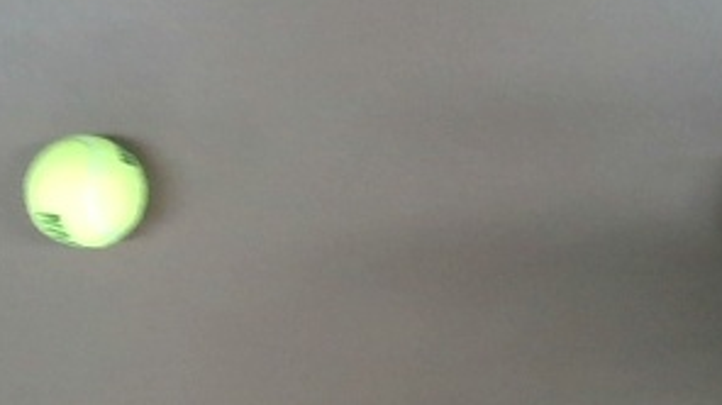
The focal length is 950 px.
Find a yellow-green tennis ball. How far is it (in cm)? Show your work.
Location: (86, 186)
Opposite edges: (25, 191), (147, 191)
Span in pixels = 147 - 25 = 122 px
True span: about 7.1 cm
Depth = focal length * true span / span in pixels = 950 * 7.1 / 122 = 55.3 cm
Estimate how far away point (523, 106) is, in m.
0.61
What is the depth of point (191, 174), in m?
0.60
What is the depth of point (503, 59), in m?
0.61
